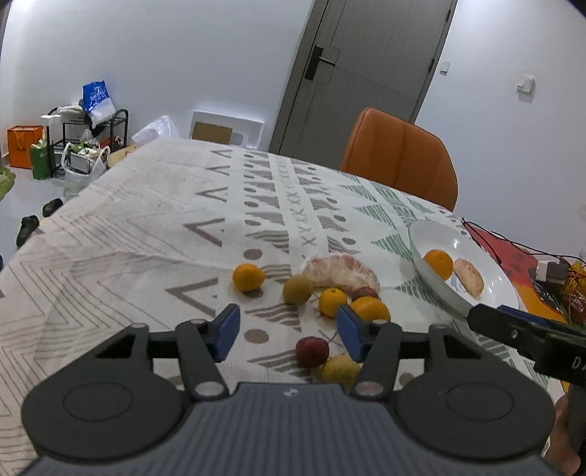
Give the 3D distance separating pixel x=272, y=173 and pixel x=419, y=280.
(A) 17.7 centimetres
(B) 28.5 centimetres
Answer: B
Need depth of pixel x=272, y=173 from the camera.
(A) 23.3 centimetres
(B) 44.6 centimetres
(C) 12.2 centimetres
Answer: B
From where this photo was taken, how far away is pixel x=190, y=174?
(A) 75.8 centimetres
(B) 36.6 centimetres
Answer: B
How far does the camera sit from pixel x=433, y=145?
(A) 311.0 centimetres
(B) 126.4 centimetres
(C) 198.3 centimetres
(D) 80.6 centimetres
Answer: D
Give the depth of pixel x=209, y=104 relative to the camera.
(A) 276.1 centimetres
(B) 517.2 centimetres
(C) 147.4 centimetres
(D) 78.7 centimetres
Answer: C
